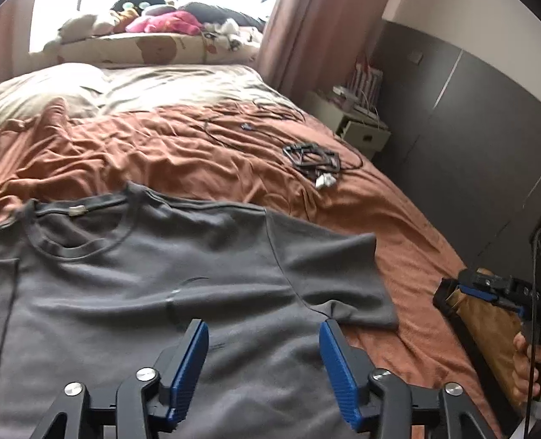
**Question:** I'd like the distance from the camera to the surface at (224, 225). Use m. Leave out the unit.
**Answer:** 0.360

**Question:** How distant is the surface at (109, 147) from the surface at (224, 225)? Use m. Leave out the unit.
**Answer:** 0.288

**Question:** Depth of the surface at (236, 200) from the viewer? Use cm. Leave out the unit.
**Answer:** 40.5

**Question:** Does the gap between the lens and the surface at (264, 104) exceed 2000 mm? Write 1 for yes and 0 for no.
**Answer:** 0

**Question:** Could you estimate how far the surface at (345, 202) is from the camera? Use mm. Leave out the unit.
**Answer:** 467

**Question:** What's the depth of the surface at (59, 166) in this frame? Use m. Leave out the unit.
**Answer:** 0.331

